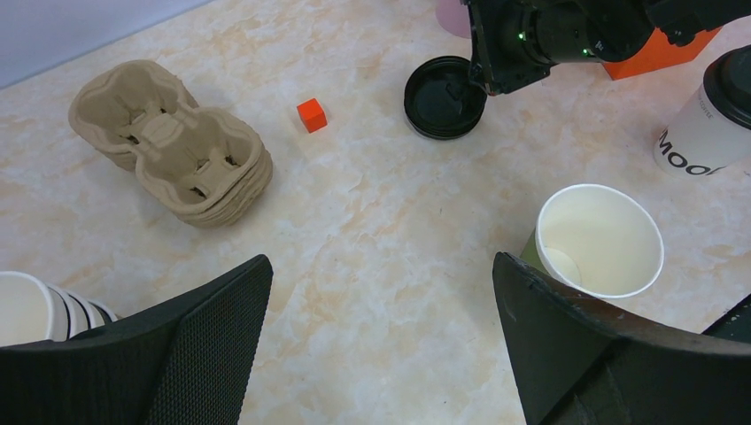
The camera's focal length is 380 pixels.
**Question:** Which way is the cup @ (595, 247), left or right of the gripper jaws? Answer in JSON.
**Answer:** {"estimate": "right"}

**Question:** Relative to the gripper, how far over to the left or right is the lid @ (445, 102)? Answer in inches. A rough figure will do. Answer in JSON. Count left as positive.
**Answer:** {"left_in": -3}

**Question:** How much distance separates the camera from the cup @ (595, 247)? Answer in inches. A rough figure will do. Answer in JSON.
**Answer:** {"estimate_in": 13}

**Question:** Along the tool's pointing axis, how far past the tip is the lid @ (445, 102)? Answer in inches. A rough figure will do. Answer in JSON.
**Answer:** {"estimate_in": 12}

